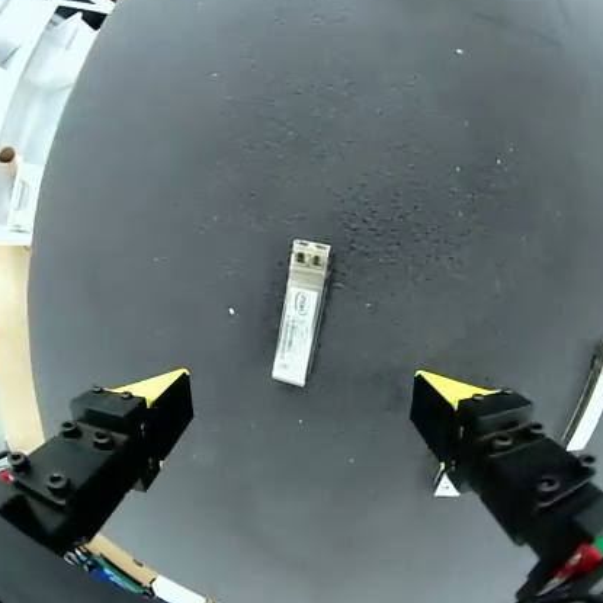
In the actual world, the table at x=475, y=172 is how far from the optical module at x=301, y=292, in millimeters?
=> 86 millimeters
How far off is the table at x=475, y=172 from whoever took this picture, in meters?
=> 0.105 meters
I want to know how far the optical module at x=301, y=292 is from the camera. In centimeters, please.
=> 11.6 centimeters
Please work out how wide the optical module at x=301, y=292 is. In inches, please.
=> 0.6 inches
